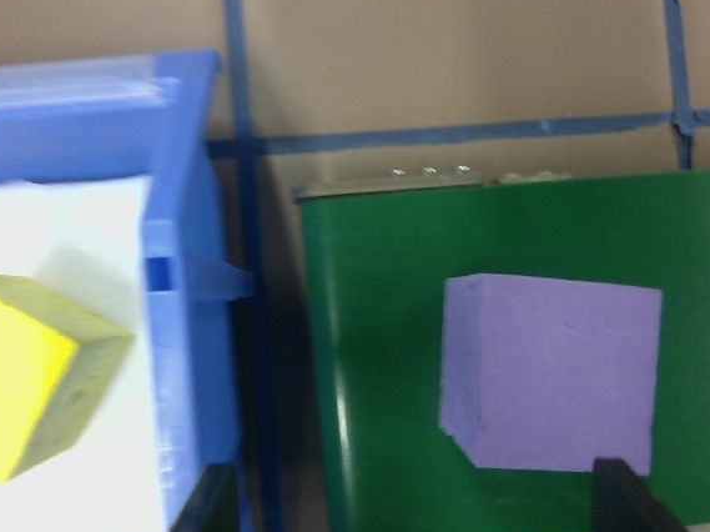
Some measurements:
Query: closer to camera: pixel [126, 452] or pixel [624, 478]?
Result: Pixel [624, 478]
Query: closer to camera: the purple block @ [552, 372] or pixel [372, 40]?
Result: The purple block @ [552, 372]
Query: closer to camera: pixel [268, 144] or pixel [132, 131]?
Result: Pixel [132, 131]
Query: closer to camera: pixel [671, 211] or pixel [285, 192]?
Result: Pixel [671, 211]
